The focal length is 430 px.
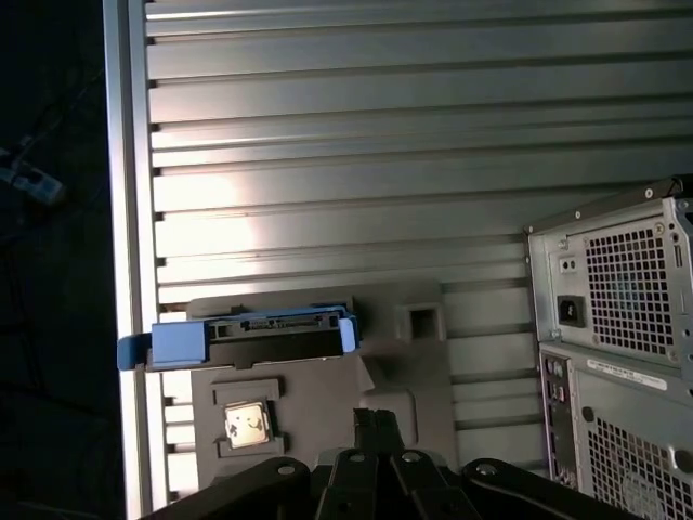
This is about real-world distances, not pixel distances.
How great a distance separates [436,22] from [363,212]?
18.9 centimetres

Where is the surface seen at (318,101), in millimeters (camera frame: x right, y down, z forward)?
(-25, -146, 380)

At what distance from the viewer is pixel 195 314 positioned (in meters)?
0.36

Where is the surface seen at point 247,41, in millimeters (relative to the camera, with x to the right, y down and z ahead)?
(-89, -201, 381)

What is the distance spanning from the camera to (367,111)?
38.1 centimetres

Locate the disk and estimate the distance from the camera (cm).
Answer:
(251, 336), 21.5 cm

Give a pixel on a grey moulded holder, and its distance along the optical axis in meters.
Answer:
(416, 374), 0.365 meters

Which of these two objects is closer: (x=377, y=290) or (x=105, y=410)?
(x=377, y=290)

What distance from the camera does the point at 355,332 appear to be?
210 millimetres

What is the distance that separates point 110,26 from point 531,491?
0.46m

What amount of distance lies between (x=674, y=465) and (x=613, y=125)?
294mm

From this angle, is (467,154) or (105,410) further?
(105,410)

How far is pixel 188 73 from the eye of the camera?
0.38 m

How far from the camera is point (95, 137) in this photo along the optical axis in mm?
1170

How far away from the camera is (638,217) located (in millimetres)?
254

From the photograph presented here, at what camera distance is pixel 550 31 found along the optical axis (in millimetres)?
390

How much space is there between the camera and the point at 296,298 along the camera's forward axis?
36.8 centimetres

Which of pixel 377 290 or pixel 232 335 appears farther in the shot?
pixel 377 290

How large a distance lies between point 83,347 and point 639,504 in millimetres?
1249
